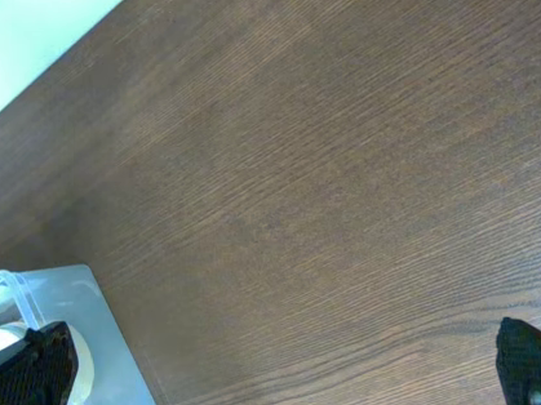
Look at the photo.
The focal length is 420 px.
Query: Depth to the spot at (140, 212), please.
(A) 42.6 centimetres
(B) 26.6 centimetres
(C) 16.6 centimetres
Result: A
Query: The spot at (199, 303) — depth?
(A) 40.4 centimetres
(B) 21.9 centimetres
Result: A
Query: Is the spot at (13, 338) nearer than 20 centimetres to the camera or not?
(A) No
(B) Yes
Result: A
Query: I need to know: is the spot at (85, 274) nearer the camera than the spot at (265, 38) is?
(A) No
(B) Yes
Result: A
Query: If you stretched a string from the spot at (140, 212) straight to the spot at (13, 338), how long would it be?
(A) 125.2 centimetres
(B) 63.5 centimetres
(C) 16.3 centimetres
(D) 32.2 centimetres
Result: C
